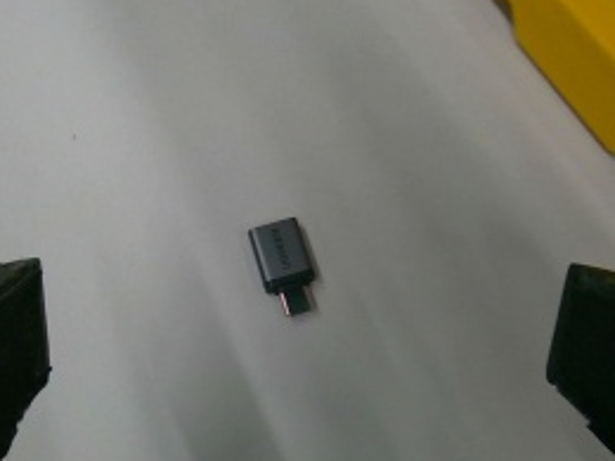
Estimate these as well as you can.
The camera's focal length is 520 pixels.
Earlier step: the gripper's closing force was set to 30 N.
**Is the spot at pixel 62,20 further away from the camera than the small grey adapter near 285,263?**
yes

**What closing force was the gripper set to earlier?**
The gripper's closing force was set to 30 N.

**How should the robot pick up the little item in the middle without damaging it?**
Grip it gently by the sides of its wider body and avoid pressing on the narrow metal plug.

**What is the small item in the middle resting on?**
It is lying on a plain, pale grey surface.

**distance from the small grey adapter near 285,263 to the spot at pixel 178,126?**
The real-world distance between the small grey adapter near 285,263 and the spot at pixel 178,126 is approximately 5.8 cm.

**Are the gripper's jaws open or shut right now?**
The gripper is open, with its two jaws spread wide apart.

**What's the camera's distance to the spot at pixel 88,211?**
The estimated depth of the spot at pixel 88,211 from the camera is 14.9 cm.

